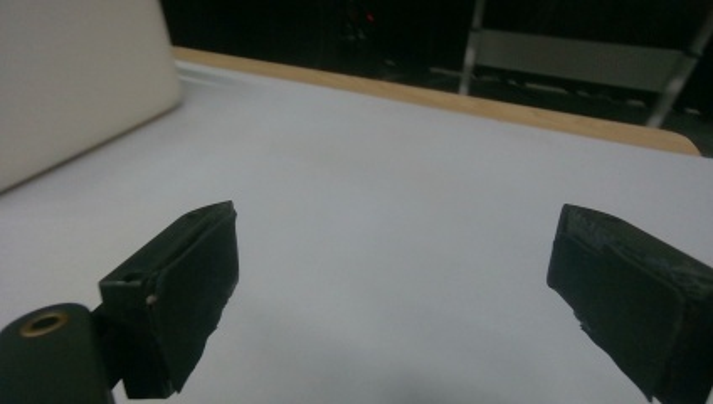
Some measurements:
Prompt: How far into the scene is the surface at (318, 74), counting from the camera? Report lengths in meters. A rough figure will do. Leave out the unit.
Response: 0.56

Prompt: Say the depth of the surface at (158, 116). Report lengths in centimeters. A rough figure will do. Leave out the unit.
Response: 41

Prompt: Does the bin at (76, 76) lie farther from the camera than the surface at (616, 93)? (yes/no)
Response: No

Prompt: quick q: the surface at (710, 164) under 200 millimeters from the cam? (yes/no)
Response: No

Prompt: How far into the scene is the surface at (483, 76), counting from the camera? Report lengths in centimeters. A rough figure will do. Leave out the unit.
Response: 201

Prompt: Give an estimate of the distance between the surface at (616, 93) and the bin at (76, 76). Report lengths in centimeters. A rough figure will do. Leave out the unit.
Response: 207

